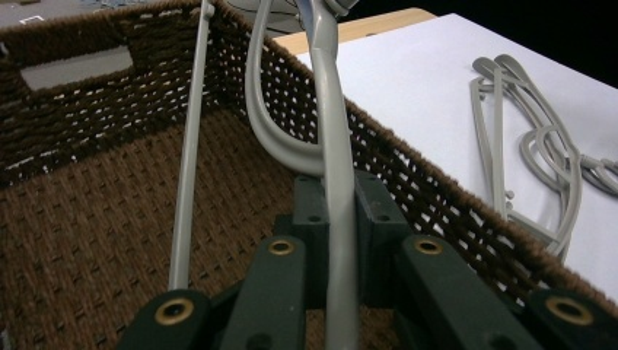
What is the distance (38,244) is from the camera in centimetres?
23.6

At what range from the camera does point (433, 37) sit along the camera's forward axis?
622 millimetres

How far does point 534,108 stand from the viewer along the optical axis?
491 mm

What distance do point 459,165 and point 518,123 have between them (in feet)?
0.54

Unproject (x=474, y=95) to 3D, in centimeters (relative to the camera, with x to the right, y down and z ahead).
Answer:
(25.6, -12.3, 48.7)

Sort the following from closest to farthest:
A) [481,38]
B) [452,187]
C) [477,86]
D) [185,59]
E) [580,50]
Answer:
[452,187]
[185,59]
[477,86]
[481,38]
[580,50]

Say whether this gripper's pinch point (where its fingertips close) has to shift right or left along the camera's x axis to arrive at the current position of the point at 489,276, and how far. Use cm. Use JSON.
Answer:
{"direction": "right", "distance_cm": 9.3}

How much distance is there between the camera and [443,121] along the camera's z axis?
17.10 inches

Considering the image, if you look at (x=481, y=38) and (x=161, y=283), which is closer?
(x=161, y=283)

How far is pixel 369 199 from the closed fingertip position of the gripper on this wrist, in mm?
25

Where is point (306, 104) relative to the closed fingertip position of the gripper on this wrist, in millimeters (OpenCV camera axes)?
(-12, -67, 153)

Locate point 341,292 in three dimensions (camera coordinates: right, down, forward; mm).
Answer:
(9, 32, 87)

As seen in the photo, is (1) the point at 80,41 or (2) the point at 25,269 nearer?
(2) the point at 25,269

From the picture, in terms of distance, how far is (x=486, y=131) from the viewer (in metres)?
0.43

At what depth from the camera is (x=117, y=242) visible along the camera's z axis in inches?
9.68

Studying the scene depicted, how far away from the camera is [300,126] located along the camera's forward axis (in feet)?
0.93

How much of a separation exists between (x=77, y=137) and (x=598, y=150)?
2.104 feet

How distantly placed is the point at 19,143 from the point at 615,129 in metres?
0.75

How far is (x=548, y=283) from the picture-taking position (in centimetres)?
15.1

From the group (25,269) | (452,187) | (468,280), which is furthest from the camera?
(25,269)

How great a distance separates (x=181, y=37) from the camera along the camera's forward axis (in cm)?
30.3

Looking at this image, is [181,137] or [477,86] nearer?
[181,137]

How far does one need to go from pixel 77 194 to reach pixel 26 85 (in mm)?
93

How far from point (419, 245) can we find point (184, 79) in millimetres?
325

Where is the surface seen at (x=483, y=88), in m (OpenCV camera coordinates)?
(0.278, -0.139, 0.502)

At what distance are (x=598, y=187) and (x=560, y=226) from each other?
0.369ft

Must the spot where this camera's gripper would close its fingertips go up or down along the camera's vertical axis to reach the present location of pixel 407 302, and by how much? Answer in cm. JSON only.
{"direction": "down", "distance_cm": 2.2}
